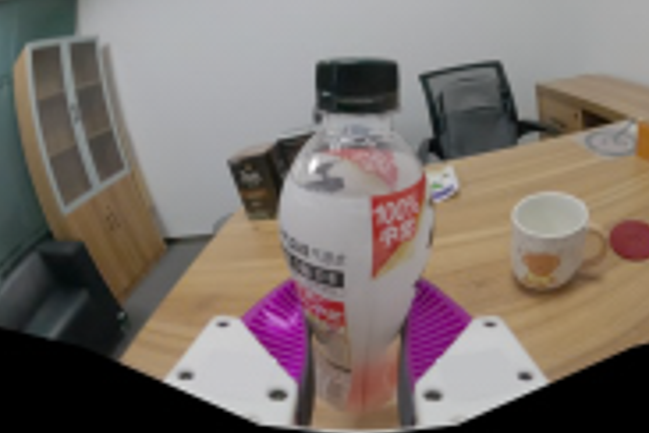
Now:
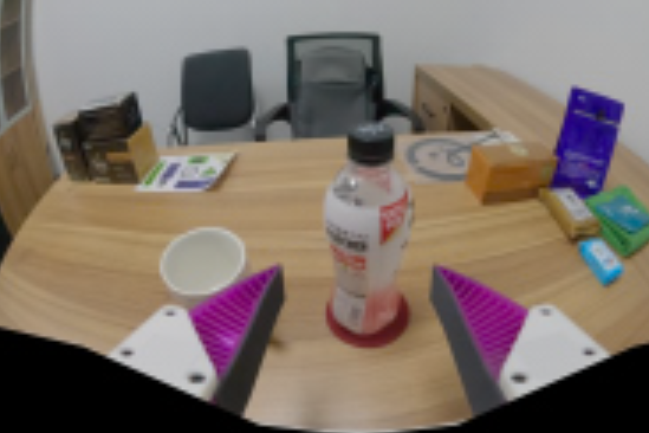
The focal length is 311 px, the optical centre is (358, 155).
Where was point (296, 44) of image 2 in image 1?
[429, 80]
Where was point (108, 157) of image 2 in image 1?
hidden
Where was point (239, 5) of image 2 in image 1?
[358, 53]
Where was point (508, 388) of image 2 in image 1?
on the gripper
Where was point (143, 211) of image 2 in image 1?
hidden
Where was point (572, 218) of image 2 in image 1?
out of view
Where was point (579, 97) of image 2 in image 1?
out of view
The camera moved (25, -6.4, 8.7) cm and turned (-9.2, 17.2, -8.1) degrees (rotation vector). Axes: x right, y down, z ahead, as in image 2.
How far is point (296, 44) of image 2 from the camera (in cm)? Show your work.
Same point in image 1: (429, 80)
Lens distortion: too large to triangulate
Estimated depth ≈ 128.8 cm
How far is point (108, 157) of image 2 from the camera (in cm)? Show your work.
Same point in image 1: hidden, so can't triangulate
Estimated depth ≈ 46.4 cm
